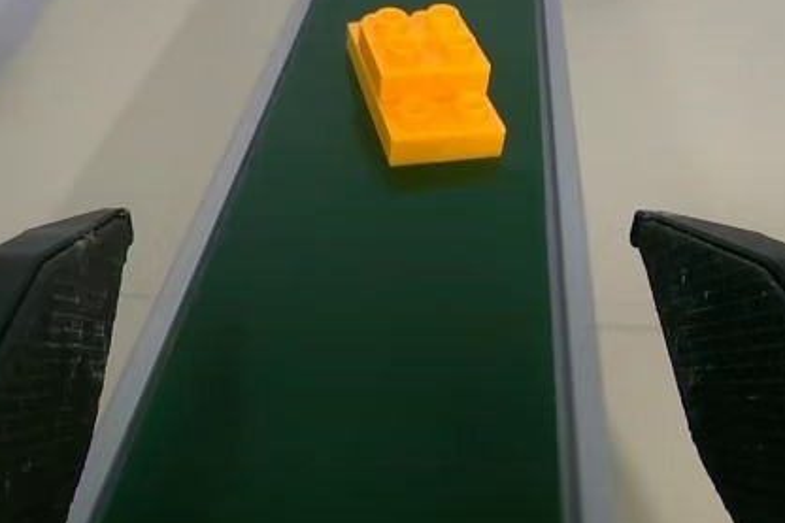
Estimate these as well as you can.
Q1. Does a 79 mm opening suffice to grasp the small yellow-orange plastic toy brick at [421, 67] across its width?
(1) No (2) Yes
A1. 2

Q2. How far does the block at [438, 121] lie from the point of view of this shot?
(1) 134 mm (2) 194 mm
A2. 2

